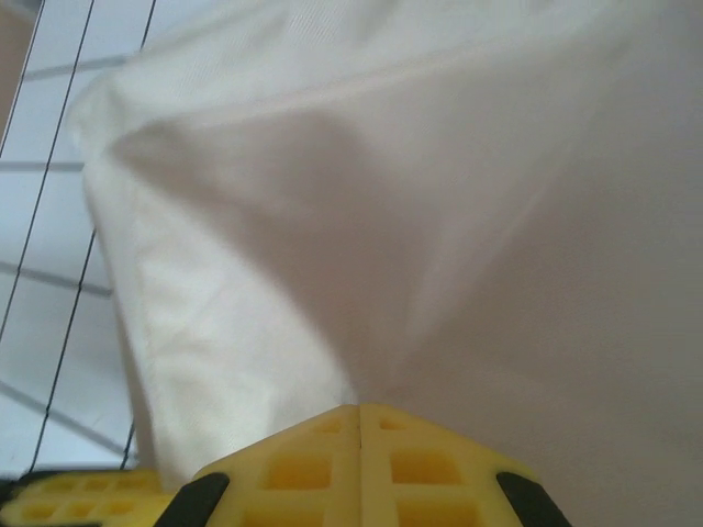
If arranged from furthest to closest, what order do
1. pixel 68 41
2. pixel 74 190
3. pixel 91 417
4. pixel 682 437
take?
pixel 68 41, pixel 74 190, pixel 91 417, pixel 682 437

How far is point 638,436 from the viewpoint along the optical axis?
6.43 inches

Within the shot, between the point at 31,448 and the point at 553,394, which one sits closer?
the point at 553,394

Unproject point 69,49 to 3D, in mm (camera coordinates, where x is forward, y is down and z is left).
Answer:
(425, -216, 279)

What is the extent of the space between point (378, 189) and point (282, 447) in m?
0.18

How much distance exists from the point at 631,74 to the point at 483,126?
0.06 m

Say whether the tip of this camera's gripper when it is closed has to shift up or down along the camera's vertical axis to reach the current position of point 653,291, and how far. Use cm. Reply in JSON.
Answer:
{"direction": "up", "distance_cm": 2.5}

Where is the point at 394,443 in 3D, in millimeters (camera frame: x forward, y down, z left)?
(72, 29, -7)

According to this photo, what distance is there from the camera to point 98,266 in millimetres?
340

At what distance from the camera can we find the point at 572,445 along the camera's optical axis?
0.17m

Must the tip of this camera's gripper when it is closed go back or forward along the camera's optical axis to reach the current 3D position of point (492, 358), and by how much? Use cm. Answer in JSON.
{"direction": "forward", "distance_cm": 10.0}

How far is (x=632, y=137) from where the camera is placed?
181 millimetres

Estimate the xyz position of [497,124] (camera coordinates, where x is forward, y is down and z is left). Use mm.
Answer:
(206, -68, -70)

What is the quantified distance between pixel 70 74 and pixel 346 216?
0.36 meters

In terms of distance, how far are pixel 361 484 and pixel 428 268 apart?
0.16 meters

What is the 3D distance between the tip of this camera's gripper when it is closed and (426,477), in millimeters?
23

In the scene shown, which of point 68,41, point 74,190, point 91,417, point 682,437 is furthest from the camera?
point 68,41

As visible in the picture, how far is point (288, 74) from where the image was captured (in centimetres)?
27.1

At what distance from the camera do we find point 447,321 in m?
0.20

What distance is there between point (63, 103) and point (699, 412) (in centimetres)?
52.2

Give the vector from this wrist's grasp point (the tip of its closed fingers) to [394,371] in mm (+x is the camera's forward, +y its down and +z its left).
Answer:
(118, 16, -19)

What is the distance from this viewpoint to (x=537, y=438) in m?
0.18

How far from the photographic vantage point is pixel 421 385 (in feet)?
0.67

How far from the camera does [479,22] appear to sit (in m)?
0.21

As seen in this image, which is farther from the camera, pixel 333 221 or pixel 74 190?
pixel 74 190

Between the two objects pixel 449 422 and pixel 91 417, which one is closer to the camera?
pixel 449 422

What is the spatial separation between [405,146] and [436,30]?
63 millimetres
